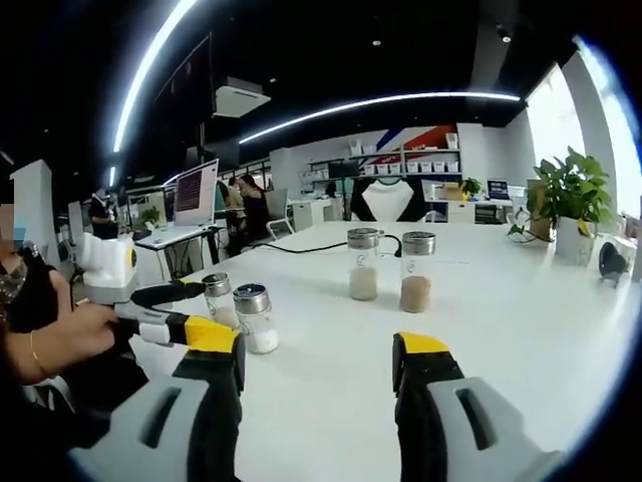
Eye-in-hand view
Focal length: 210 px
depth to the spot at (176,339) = 15 centimetres
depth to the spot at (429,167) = 413 centimetres
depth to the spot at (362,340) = 26 centimetres
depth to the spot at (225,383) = 6 centimetres
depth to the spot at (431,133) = 406 centimetres
